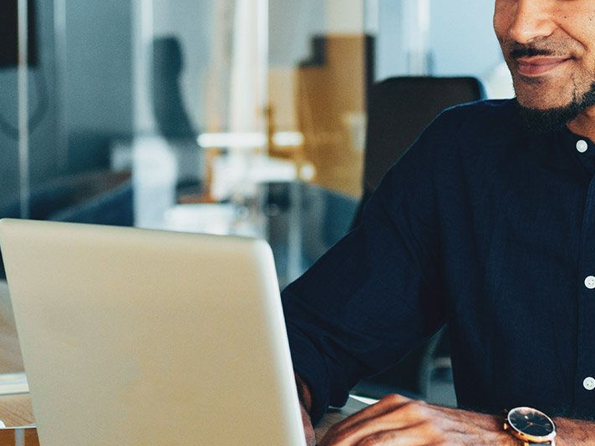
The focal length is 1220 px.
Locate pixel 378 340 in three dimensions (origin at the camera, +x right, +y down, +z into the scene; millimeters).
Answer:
(104, 151, 1576)

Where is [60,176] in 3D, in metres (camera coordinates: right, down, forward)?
(-0.91, -0.18, 4.83)

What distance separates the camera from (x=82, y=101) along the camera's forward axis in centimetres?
481

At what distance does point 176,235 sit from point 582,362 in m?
0.68

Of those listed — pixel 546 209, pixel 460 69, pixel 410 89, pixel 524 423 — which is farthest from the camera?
pixel 460 69

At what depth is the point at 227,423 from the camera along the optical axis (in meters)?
0.91

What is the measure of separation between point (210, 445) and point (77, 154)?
4.00m

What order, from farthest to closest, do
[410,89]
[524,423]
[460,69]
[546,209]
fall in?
1. [460,69]
2. [410,89]
3. [546,209]
4. [524,423]

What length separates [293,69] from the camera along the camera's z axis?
16.6 feet

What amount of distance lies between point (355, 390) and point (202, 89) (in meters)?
2.55

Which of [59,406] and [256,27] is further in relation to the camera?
[256,27]

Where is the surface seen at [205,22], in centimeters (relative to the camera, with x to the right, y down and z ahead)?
(-37, -80, 493)

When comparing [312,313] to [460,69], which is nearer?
[312,313]

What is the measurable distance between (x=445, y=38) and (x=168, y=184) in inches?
49.4

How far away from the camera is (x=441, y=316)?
5.43ft

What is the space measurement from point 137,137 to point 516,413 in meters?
3.96

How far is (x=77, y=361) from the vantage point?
40.2 inches

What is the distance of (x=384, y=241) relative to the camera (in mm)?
1627

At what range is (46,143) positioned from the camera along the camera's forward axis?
4787mm

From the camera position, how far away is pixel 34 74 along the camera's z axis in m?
4.76

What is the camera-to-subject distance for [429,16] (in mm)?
4848

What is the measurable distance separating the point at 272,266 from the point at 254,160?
4211 millimetres

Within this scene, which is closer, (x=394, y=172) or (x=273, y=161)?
(x=394, y=172)
